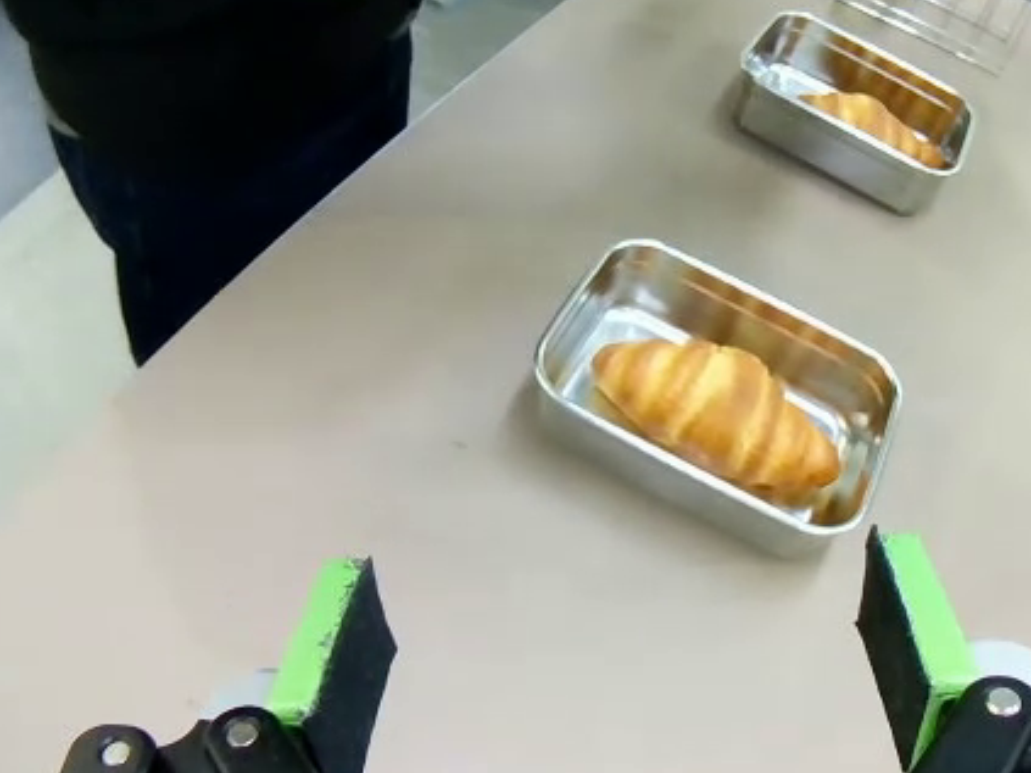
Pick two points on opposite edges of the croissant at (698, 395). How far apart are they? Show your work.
Actual size ≈ 14.6 cm
Edges: (605, 346), (840, 471)
Size in pixels = √((840 - 605)² + (471 - 346)²) = 266 px
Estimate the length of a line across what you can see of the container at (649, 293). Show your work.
Actual size ≈ 12.6 cm
Edges: (668, 498), (770, 295)
Size in pixels = √((770 - 668)² + (498 - 295)²) = 227 px
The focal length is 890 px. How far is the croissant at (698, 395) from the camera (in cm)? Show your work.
Depth = focal length · actual size / size in pixels = 890 · 14.6 / 266 = 48.8 cm
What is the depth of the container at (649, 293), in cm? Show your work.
Depth = focal length · actual size / size in pixels = 890 · 12.6 / 227 = 49.4 cm
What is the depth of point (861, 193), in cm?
65.3
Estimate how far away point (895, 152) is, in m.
0.603
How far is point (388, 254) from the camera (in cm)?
52.6
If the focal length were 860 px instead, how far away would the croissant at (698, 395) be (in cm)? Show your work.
Depth = focal length · actual size / size in pixels = 860 · 14.6 / 266 = 47.2 cm
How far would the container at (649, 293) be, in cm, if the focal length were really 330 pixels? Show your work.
Depth = focal length · actual size / size in pixels = 330 · 12.6 / 227 = 18.3 cm
